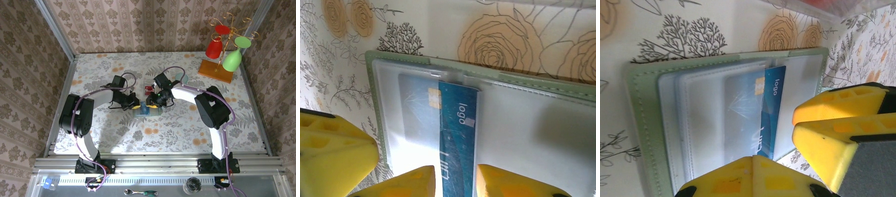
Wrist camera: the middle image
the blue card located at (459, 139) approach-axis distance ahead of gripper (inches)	0.8
